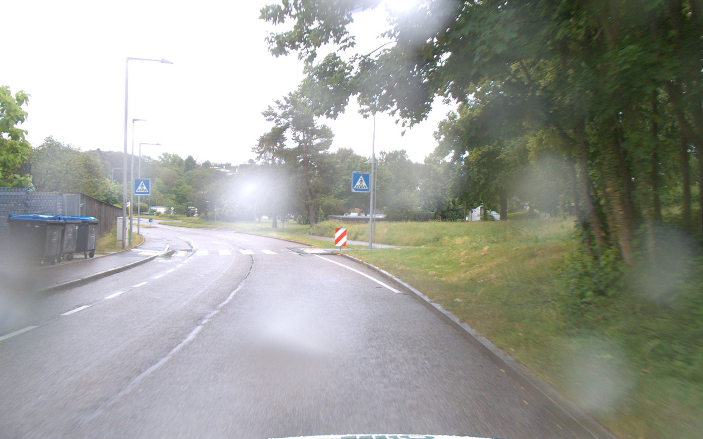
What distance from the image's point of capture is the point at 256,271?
1683cm

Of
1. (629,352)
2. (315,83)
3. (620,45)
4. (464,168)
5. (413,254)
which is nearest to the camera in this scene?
(629,352)

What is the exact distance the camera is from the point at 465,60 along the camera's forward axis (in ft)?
25.3

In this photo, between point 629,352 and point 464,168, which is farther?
point 464,168

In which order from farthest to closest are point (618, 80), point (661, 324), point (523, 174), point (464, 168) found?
point (464, 168) > point (523, 174) > point (618, 80) > point (661, 324)

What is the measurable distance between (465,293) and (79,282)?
896cm

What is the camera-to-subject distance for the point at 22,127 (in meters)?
20.6

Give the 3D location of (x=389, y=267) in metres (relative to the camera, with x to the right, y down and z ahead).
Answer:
(0.92, 1.41, 16.76)

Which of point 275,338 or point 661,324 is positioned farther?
point 275,338

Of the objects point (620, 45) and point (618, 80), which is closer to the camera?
point (620, 45)

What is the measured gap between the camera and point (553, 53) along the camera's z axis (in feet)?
24.9

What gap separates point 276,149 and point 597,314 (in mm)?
73647

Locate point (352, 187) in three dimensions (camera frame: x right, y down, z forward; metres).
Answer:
(-0.21, -1.14, 24.96)

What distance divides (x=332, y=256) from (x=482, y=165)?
2591cm

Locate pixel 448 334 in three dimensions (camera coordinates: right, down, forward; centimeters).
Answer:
(120, 150, 781)

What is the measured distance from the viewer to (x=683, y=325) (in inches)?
247

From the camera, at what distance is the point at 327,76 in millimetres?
12340

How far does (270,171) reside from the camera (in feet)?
253

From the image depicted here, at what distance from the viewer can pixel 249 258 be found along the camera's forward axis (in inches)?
900

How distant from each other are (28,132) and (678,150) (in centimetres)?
2026

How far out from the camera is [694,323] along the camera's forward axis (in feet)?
20.3

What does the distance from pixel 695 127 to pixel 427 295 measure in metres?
5.24

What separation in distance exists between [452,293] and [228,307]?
3970mm
